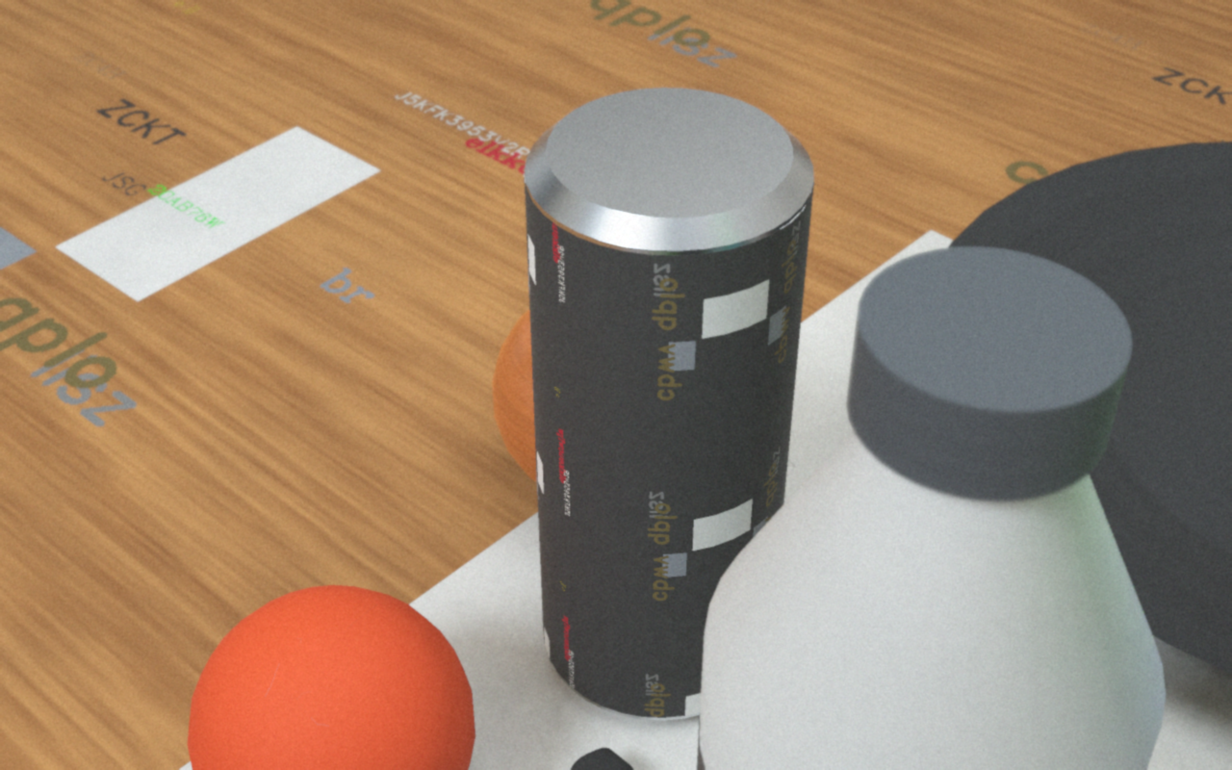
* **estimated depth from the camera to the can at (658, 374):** 29.1 cm
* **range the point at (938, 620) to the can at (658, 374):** 11.5 cm
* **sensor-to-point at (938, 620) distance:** 18.4 cm
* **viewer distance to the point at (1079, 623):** 18.7 cm
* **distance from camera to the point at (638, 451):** 30.4 cm
